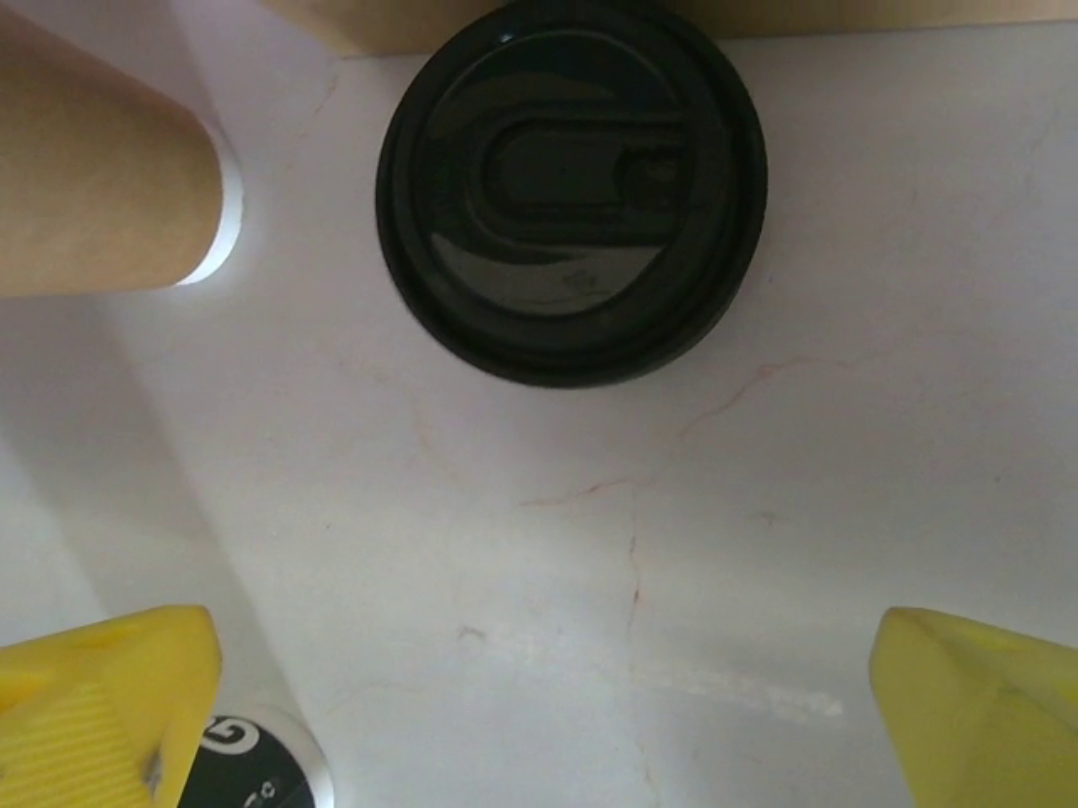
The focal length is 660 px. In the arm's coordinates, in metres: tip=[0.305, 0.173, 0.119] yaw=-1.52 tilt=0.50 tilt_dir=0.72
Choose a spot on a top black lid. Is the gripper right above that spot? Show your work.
Top black lid: pixel (575, 167)
Where the gripper would land: (660, 493)
Offset right in the picture: about -0.011 m
Offset up in the picture: about 0.079 m
Picture right, in the arm's axes = (cos(yaw), sin(yaw)) = (cos(-1.52), sin(-1.52)) = (0.051, -0.999)
Picture up, in the arm's axes = (-sin(yaw), cos(yaw)) = (0.999, 0.051)
Move = offset right * picture right + offset up * picture up = -0.011 * (0.051, -0.999) + 0.079 * (0.999, 0.051) = (0.078, 0.015) m
Goal = tip + move = (0.305, 0.173) + (0.078, 0.015) = (0.383, 0.188) m
Length of the move = sqrt(0.078^2 + 0.015^2) = 0.079 m
Lined up (within 0.02 m)? 0.079 >= 0.02, so no
